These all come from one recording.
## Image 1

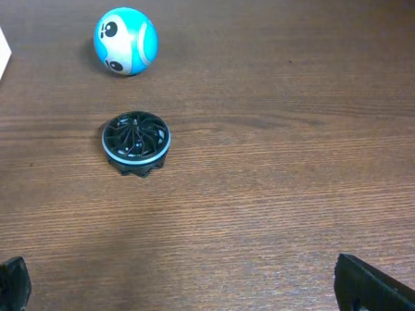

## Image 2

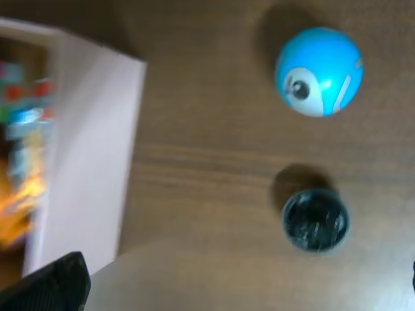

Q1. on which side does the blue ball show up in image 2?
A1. Right

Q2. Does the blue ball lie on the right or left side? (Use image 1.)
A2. Left

